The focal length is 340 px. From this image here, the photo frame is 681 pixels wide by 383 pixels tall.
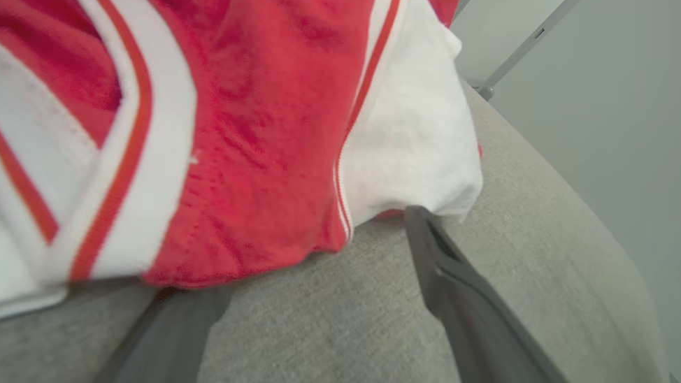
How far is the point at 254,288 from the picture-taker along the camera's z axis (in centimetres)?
8.8

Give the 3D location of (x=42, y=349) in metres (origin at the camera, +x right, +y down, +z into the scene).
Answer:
(-0.053, 0.028, 0.057)

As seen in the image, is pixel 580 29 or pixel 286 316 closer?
pixel 286 316

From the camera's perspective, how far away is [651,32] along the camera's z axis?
2.450 feet

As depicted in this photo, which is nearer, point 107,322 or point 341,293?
point 107,322

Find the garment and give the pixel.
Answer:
(248, 107)

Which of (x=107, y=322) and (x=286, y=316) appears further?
(x=286, y=316)

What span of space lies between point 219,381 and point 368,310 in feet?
0.168

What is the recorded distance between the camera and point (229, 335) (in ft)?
0.254

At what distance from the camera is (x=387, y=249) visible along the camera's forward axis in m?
0.133

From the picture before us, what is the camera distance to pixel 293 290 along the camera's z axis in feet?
0.311

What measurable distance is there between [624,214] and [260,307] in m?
0.962

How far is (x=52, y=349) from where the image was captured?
0.191 ft

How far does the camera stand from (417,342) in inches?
4.55

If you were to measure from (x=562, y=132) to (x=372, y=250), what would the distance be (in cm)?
100.2

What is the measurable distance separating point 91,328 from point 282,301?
43 millimetres

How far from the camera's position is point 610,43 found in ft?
2.696

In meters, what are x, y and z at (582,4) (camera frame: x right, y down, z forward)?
(0.610, -0.473, 0.849)
